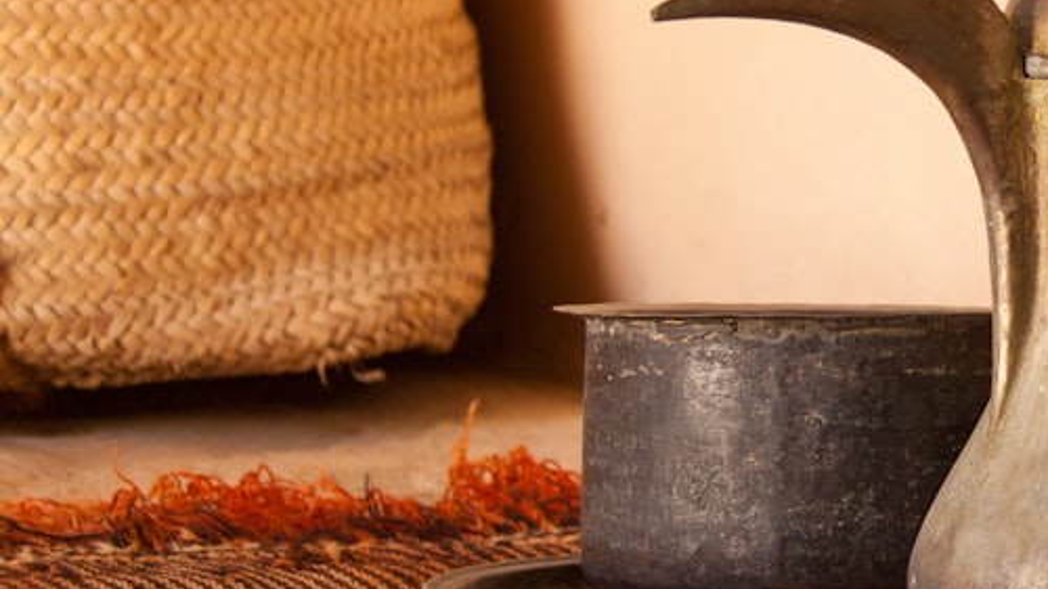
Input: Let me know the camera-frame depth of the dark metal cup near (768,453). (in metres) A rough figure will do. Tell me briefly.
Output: Its depth is about 1.3 m.
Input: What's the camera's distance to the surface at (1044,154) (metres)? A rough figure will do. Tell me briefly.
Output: It's 1.3 m away.
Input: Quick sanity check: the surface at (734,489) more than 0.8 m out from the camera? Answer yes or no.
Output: yes
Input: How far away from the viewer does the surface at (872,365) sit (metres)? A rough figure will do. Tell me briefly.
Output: The depth is 1.3 m.
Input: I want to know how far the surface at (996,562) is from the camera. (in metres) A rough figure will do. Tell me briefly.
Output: Its depth is about 1.2 m.
